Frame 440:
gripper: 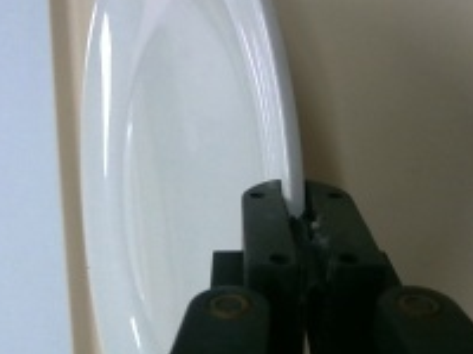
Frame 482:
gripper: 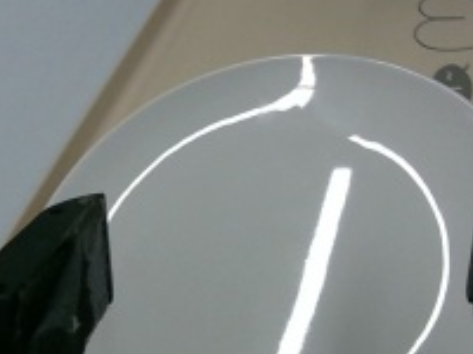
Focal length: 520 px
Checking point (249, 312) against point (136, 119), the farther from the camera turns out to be point (136, 119).
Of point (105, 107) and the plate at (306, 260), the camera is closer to the plate at (306, 260).
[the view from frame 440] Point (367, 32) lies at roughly 6.4 inches from the camera.
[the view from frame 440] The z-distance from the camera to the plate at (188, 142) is 7.9 inches.
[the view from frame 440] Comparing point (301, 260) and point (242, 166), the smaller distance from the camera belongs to point (301, 260).
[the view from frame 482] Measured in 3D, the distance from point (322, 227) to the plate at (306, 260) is 0.6 inches.
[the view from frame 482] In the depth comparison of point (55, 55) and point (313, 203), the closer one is point (313, 203).
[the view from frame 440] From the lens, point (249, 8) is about 5.1 inches away.
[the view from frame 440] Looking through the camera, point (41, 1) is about 14.4 inches away.
